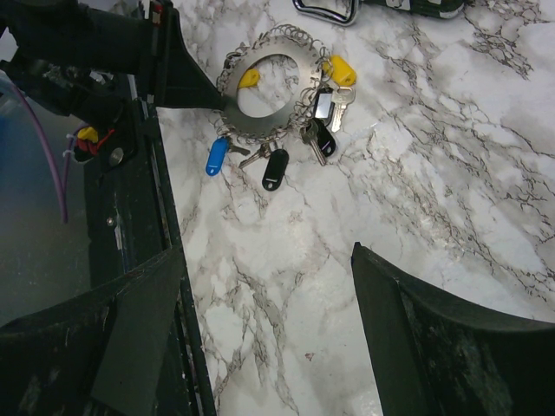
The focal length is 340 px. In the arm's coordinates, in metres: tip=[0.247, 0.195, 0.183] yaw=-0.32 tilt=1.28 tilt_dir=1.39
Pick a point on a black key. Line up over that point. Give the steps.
Black key: pixel (274, 173)
Where the gripper would land: (357, 298)
Offset right in the image ≈ -0.074 m
Offset up in the image ≈ 0.135 m
Image right, in the arm's axes = (cos(yaw), sin(yaw)) = (cos(-0.32), sin(-0.32)) = (0.949, -0.315)
Image up, in the arm's axes = (-sin(yaw), cos(yaw)) = (0.315, 0.949)
Move = offset right × image right + offset up × image up = -0.074 × (0.949, -0.315) + 0.135 × (0.315, 0.949) = (-0.028, 0.151) m
Target = tip + move = (0.247, 0.195) + (-0.028, 0.151) = (0.219, 0.346) m
Length of the move = √((-0.028)² + 0.151²) = 0.154 m
Already lined up (within 0.02 m)? 0.154 ≥ 0.02, so no
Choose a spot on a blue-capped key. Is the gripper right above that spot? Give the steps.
Blue-capped key: pixel (218, 151)
Where the gripper would land: (357, 298)
Offset right in the image ≈ -0.149 m
Offset up in the image ≈ 0.183 m
Image right, in the arm's axes = (cos(yaw), sin(yaw)) = (cos(-0.32), sin(-0.32)) = (0.949, -0.315)
Image up, in the arm's axes = (-sin(yaw), cos(yaw)) = (0.315, 0.949)
Move = offset right × image right + offset up × image up = -0.149 × (0.949, -0.315) + 0.183 × (0.315, 0.949) = (-0.084, 0.221) m
Target = tip + move = (0.247, 0.195) + (-0.084, 0.221) = (0.163, 0.416) m
Length of the move = √((-0.084)² + 0.221²) = 0.236 m
Lined up (within 0.02 m)? 0.236 ≥ 0.02, so no
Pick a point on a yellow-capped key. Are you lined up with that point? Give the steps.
Yellow-capped key: pixel (343, 74)
Where the gripper would land: (357, 298)
Offset right in the image ≈ 0.011 m (measured parallel to the ground, though from here the point appears left of the landing spot)
Offset up in the image ≈ 0.232 m
Image right, in the arm's axes = (cos(yaw), sin(yaw)) = (cos(-0.32), sin(-0.32)) = (0.949, -0.315)
Image up, in the arm's axes = (-sin(yaw), cos(yaw)) = (0.315, 0.949)
Move = offset right × image right + offset up × image up = 0.011 × (0.949, -0.315) + 0.232 × (0.315, 0.949) = (0.084, 0.217) m
Target = tip + move = (0.247, 0.195) + (0.084, 0.217) = (0.331, 0.412) m
Length of the move = √(0.084² + 0.217²) = 0.233 m
Lined up (within 0.02 m)? 0.233 ≥ 0.02, so no
